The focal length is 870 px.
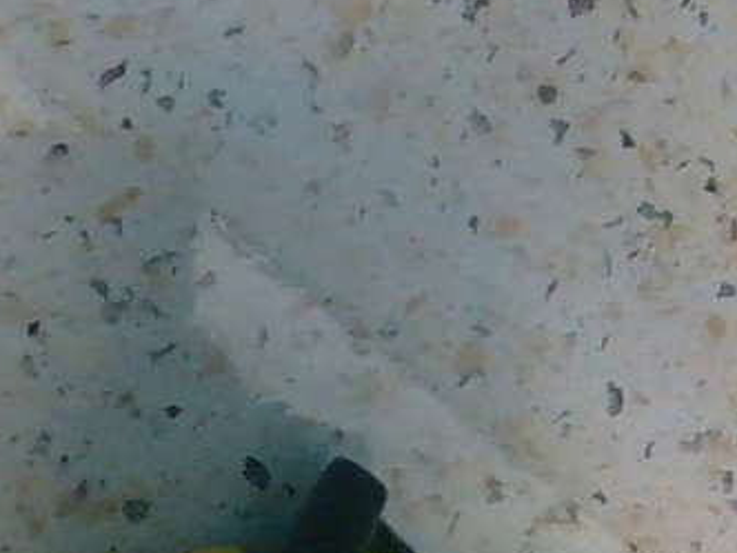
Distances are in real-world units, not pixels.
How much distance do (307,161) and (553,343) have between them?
0.036 metres

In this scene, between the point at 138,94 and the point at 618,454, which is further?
the point at 618,454

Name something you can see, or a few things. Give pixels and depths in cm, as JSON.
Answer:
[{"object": "dark fabric", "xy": [327, 520], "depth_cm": 8.4}]

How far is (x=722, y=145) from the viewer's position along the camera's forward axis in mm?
109

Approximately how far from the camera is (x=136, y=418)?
0.086 meters

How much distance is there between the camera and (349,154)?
9.3 centimetres

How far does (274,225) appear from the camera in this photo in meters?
0.090

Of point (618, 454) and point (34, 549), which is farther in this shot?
point (618, 454)

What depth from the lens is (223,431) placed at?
89 mm

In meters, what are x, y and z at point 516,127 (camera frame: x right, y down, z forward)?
(0.016, -0.017, 0.099)

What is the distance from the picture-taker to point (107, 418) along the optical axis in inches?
3.34

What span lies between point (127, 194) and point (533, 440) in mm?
54

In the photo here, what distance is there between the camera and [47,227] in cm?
8.2

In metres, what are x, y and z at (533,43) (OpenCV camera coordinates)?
(0.018, -0.026, 0.099)

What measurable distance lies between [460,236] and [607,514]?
3.9 cm

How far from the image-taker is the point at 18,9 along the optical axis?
0.264 feet
